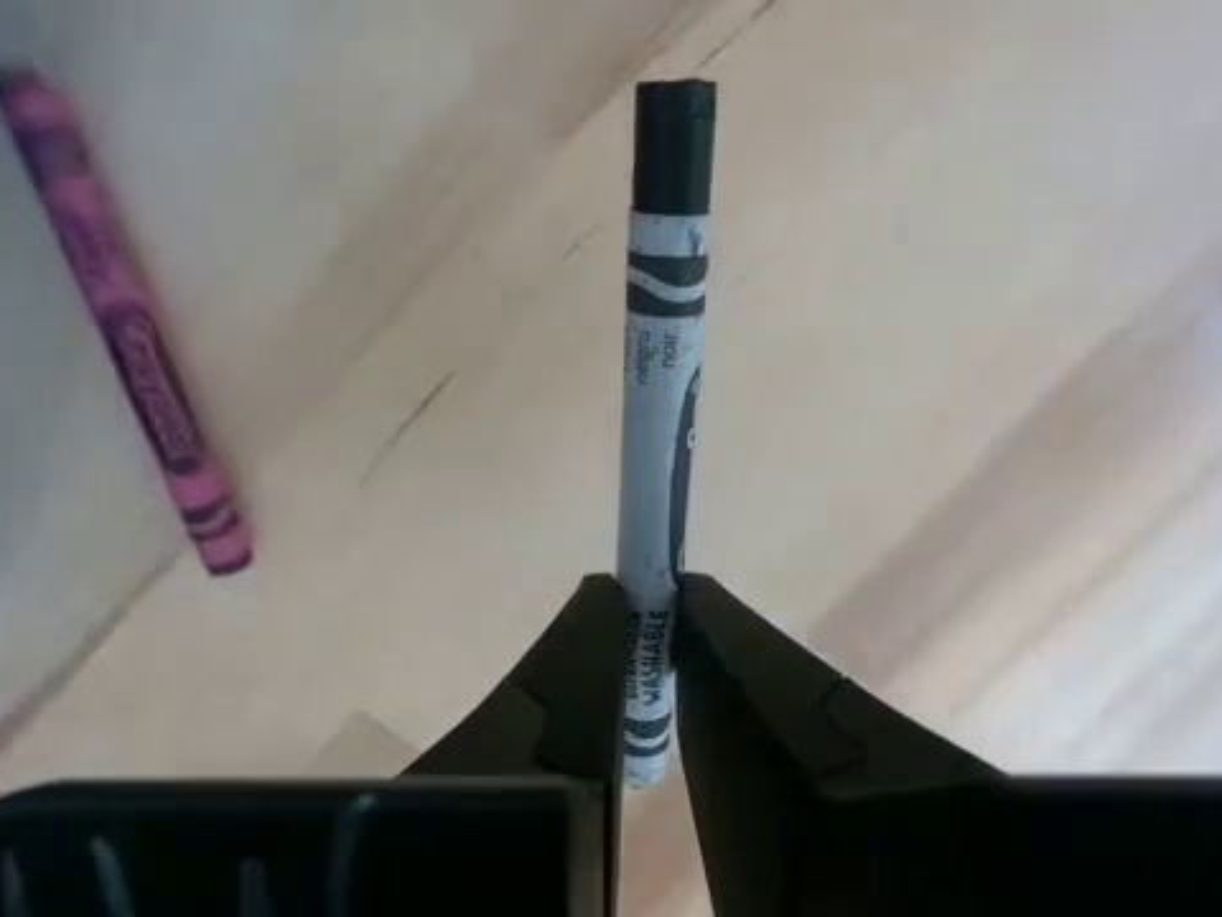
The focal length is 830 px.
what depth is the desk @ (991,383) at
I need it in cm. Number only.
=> 17
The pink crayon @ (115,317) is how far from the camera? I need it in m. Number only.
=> 0.13
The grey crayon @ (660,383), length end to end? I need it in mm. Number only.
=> 88
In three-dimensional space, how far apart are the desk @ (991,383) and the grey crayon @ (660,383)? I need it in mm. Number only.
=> 110
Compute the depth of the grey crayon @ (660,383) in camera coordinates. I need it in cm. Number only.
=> 9
